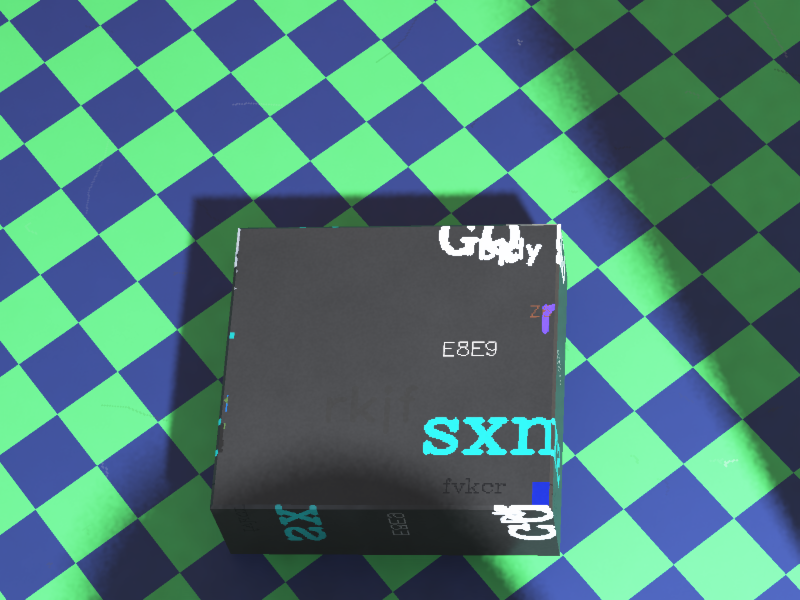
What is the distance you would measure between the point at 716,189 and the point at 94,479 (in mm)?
178

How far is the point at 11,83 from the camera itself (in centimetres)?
69.0

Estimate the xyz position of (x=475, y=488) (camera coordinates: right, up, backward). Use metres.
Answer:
(0.018, -0.044, -0.581)

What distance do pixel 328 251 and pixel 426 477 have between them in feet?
0.22

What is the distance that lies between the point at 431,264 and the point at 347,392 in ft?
0.13

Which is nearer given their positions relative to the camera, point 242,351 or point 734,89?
point 242,351

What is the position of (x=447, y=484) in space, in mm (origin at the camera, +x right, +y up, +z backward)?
(11, -44, -582)

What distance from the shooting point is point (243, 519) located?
23.30 inches

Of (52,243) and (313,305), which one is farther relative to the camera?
(52,243)

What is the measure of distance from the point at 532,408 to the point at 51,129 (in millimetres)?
174

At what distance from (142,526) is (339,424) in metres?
0.06

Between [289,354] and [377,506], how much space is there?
4.7cm

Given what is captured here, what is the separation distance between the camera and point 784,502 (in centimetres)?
60.1

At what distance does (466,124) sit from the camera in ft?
2.18

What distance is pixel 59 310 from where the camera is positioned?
2.140ft

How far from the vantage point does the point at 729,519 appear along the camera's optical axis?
23.65 inches

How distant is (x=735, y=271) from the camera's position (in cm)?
63.3

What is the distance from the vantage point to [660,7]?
675 millimetres

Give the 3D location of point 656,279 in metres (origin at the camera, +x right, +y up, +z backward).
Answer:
(0.066, 0.005, -0.635)

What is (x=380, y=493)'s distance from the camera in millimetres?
583
